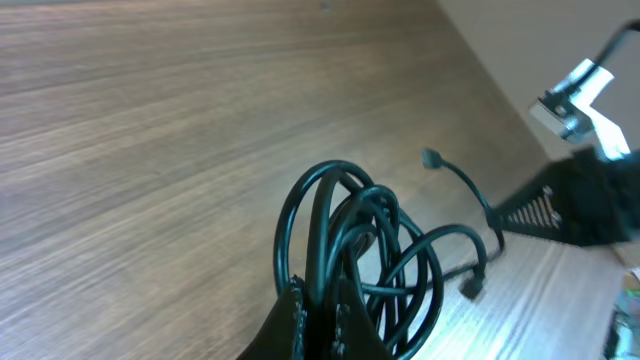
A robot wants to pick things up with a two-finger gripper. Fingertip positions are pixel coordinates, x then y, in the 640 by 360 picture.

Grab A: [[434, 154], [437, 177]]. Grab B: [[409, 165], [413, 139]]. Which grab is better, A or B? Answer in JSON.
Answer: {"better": "A", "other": "misses"}

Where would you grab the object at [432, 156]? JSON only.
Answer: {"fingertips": [[428, 180], [429, 145]]}

